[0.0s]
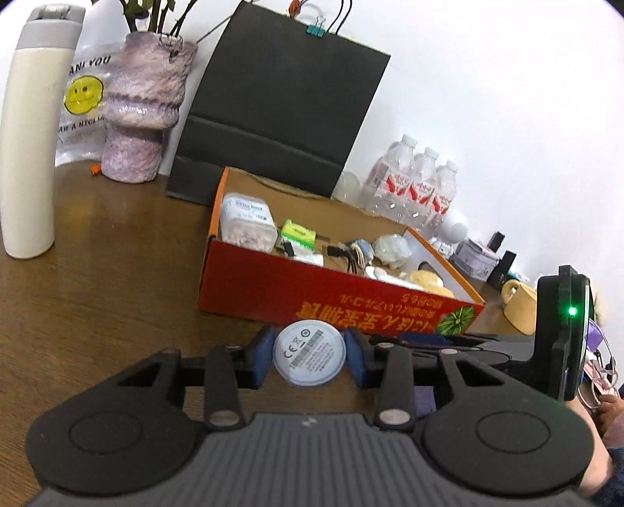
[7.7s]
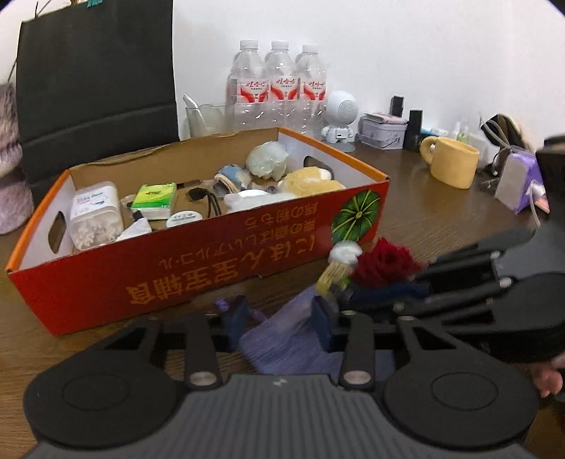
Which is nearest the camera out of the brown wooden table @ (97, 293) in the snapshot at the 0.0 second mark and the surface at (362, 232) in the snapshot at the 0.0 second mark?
the brown wooden table @ (97, 293) in the snapshot at the 0.0 second mark
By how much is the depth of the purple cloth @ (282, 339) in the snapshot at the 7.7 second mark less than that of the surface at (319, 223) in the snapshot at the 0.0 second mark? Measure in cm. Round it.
29 cm
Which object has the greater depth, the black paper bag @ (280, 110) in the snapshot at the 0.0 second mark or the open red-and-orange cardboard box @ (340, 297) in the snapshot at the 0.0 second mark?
the black paper bag
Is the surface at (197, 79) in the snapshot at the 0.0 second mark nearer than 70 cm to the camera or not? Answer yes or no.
yes
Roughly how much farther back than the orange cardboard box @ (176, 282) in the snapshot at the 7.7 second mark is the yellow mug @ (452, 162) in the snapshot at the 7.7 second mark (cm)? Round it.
23 cm
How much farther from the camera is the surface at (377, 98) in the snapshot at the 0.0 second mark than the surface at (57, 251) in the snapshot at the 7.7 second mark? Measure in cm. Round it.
30 cm
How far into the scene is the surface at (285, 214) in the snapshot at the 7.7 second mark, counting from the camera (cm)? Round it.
18 cm
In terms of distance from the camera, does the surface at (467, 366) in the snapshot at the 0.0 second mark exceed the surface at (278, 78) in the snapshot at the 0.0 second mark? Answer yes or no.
no
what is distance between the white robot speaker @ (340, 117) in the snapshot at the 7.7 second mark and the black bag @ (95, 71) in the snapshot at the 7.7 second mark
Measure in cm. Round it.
45 cm
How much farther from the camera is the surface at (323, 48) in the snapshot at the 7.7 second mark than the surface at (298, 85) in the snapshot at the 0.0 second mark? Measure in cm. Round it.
8 cm
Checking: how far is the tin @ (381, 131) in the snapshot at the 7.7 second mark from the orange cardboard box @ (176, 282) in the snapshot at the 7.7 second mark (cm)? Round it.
56 cm
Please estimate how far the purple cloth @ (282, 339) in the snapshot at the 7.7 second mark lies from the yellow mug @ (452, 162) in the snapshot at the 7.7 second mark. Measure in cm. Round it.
44 cm
